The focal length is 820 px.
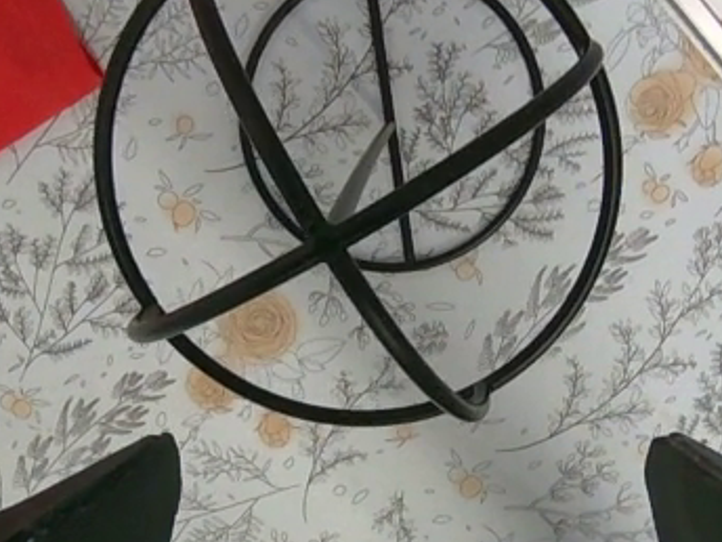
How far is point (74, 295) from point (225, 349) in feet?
0.267

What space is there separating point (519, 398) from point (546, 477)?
0.047 m

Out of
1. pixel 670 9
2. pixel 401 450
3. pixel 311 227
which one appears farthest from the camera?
pixel 401 450

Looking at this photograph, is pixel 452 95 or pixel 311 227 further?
pixel 452 95

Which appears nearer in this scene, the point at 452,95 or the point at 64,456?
the point at 452,95

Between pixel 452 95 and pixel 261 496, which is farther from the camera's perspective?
pixel 261 496

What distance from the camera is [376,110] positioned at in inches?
15.73

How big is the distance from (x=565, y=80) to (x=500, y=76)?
0.732 ft

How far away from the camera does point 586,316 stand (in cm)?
40.5

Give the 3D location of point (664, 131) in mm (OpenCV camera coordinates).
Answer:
(144, -66, 388)

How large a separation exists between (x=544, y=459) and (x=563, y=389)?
0.128 ft

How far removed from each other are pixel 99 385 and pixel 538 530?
0.803 feet

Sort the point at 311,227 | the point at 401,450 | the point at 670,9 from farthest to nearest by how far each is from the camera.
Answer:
1. the point at 401,450
2. the point at 670,9
3. the point at 311,227

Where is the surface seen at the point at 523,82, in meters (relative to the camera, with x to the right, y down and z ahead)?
(0.077, -0.088, 0.391)

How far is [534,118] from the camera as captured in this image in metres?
0.166

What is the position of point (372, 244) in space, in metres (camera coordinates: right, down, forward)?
(0.006, -0.012, 0.409)

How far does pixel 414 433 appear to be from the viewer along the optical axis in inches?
16.70

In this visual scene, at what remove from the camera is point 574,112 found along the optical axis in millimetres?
391

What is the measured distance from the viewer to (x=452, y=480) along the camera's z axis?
0.427 m

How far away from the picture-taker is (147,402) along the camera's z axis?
435 millimetres

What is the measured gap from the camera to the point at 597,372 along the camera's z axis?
1.344ft

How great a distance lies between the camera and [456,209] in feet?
1.322

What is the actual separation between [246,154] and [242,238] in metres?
0.041
